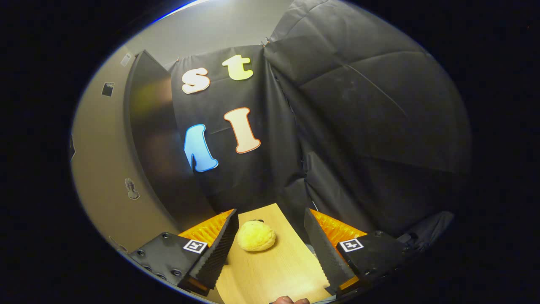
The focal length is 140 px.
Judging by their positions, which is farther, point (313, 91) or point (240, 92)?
point (240, 92)

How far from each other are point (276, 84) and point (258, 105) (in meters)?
0.22

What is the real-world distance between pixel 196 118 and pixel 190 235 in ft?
2.64

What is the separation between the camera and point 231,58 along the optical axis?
732 millimetres

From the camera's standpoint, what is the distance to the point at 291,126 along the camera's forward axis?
0.86m

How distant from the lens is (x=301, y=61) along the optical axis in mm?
488

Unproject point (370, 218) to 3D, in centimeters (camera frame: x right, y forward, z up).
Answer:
(48.9, 46.1, -35.2)

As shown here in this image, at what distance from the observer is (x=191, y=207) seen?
37.4 centimetres

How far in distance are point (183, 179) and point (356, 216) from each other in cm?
84.3

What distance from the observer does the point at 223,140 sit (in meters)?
0.79

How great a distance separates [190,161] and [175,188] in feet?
1.34

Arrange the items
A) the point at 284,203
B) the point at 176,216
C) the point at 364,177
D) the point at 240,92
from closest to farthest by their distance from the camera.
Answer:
the point at 176,216, the point at 364,177, the point at 240,92, the point at 284,203

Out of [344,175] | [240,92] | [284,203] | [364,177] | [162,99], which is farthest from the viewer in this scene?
[284,203]

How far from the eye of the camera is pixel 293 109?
0.80m

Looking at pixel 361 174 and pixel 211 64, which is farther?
pixel 211 64

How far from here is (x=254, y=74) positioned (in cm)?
81.6

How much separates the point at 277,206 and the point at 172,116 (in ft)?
2.57

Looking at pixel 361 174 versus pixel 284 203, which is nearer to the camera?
pixel 361 174

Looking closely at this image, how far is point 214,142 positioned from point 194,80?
511 mm

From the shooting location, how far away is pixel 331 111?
0.49 m

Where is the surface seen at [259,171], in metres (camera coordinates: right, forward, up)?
(-0.078, 0.907, -0.125)

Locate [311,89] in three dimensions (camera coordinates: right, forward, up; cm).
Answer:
(18.6, 52.8, 34.0)

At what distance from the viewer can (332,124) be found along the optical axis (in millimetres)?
526
